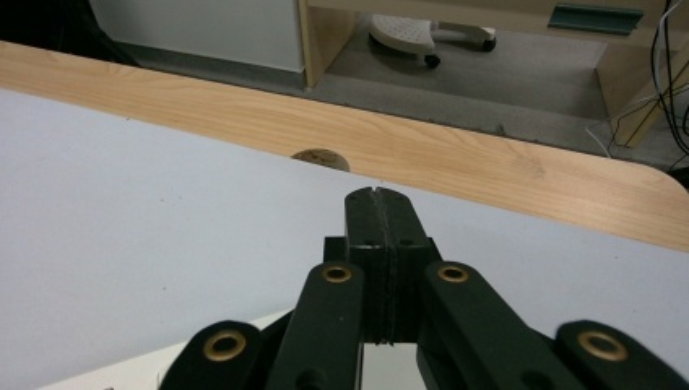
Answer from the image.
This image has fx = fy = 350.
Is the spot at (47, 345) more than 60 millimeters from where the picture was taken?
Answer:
yes
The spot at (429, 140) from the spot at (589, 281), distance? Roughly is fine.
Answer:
around 150 millimeters
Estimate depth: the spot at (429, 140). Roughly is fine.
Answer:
around 284 millimeters
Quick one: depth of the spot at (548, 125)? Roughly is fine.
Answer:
around 1309 millimeters
